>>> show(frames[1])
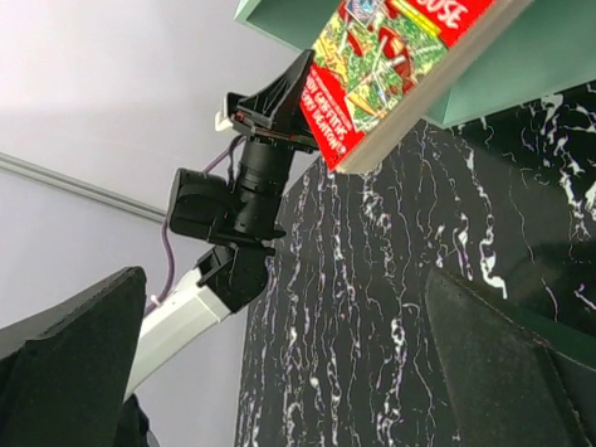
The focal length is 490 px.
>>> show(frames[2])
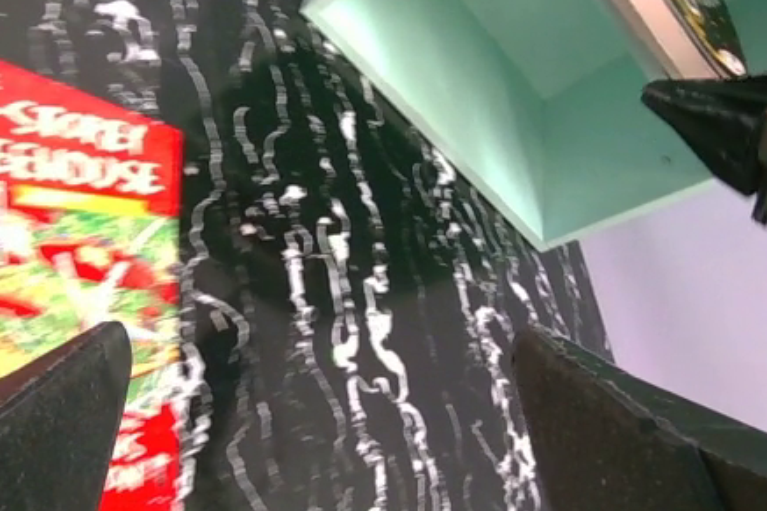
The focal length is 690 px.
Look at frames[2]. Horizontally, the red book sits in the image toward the left.
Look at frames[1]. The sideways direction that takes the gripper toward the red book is right.
